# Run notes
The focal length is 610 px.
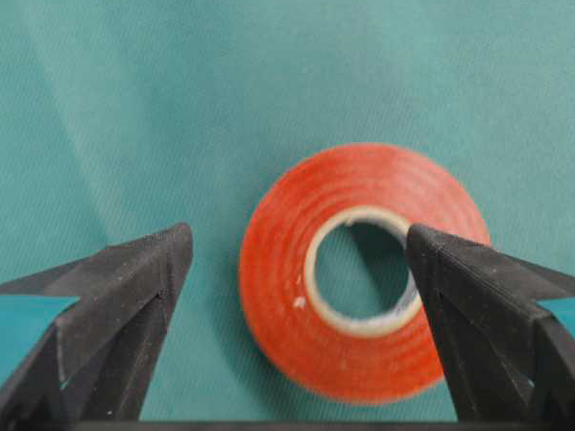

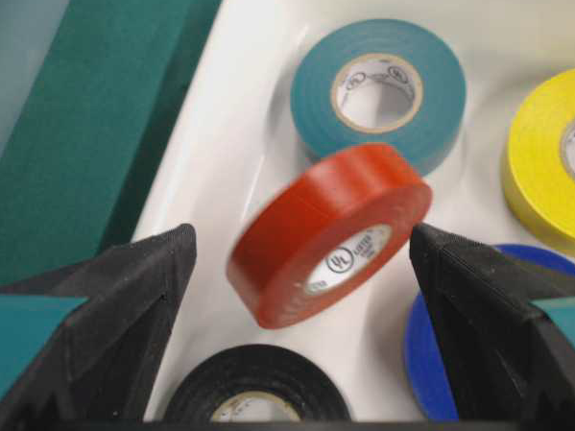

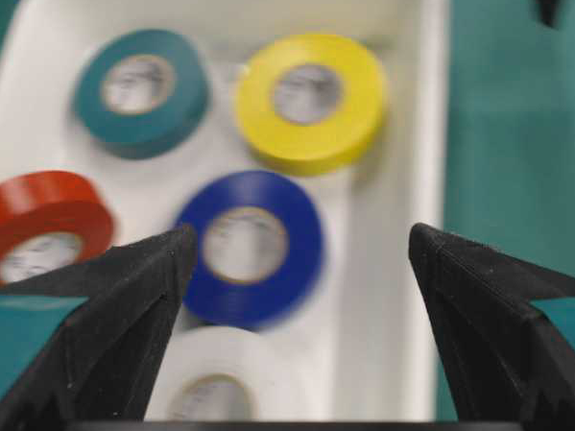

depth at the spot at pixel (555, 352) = 0.086m
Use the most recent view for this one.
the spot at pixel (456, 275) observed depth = 0.120m
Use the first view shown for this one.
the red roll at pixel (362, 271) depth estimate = 0.195m
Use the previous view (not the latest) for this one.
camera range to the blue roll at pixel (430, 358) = 0.209m
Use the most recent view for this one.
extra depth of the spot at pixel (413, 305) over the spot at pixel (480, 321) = 0.124m
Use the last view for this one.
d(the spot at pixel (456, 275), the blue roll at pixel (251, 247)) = 0.177m
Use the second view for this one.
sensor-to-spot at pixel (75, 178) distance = 0.276m
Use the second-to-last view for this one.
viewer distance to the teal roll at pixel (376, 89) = 0.260m
